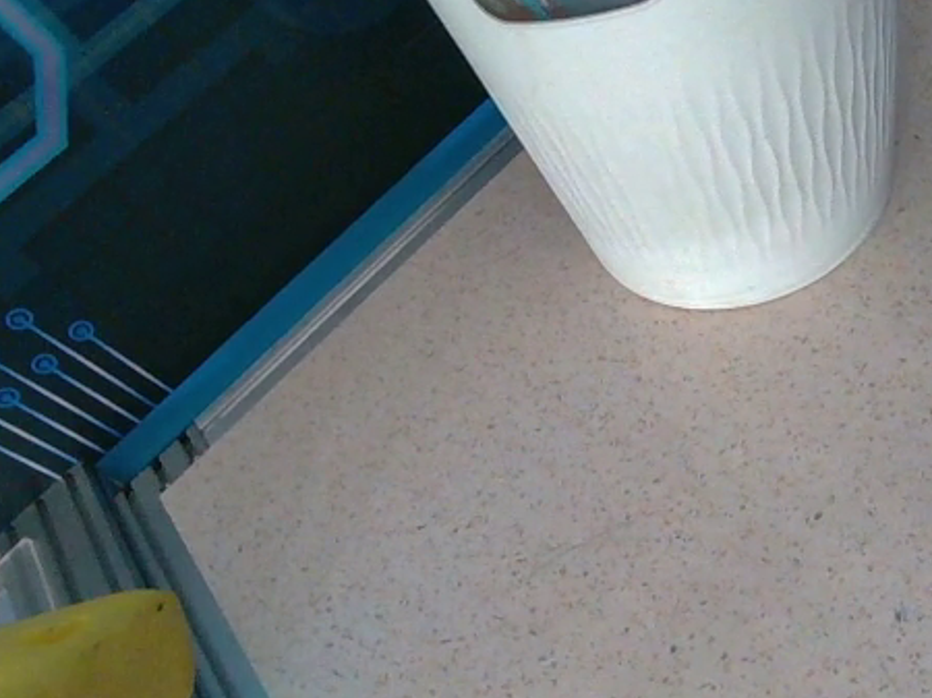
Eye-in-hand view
[request] left/right + up/down from the gripper axis to the bin at pixel (740, 96)
(Unit: centimetres)
[reply] right: 7.4, up: 0.2
[request] How far forward must the end effector still travel before its fingertips draw even with the bin at pixel (740, 96)? (Unit: centimetres)
[reply] 32.2
